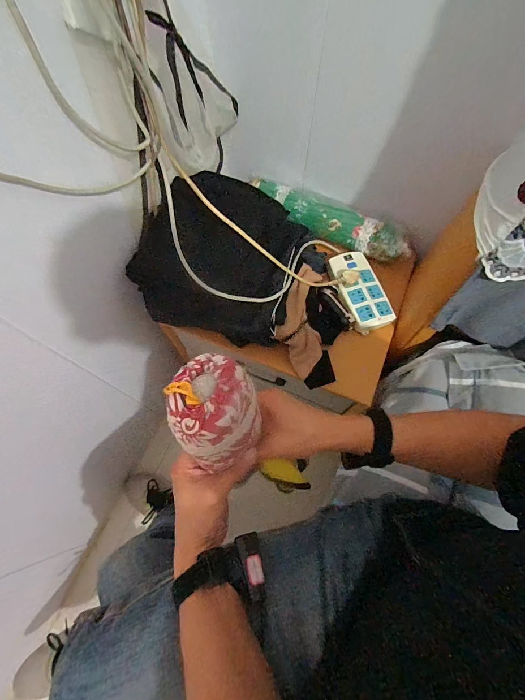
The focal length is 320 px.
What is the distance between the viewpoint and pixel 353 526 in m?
0.436

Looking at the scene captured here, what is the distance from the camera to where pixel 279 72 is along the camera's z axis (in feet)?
1.935

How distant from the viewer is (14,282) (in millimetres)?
425

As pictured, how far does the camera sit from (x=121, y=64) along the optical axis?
405 millimetres

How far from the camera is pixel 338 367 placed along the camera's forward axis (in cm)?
65.5

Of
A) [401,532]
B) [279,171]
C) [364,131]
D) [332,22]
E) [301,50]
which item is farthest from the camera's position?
[279,171]

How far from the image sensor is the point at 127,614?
0.355m

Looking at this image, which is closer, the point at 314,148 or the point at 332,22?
the point at 332,22

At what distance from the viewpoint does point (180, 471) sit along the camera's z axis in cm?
37.5

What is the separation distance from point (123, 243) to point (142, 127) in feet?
0.597

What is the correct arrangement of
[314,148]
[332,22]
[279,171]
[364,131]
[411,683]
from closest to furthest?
1. [411,683]
2. [332,22]
3. [364,131]
4. [314,148]
5. [279,171]

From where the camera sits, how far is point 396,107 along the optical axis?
0.558 m

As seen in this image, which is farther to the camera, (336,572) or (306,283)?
(306,283)

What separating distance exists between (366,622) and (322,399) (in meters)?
0.450

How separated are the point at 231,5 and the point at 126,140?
0.322 m

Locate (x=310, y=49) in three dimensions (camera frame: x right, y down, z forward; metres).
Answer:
(0.082, -0.510, 0.538)

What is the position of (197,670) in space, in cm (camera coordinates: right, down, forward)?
(-6.2, 30.6, 30.3)

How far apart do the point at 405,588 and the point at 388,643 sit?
56mm

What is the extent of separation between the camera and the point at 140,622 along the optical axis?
13.62 inches

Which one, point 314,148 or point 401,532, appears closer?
point 401,532

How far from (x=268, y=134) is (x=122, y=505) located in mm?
1077

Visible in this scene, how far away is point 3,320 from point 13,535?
25.56 inches

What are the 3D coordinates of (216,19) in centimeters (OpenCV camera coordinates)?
(-8.0, -57.8, 55.4)
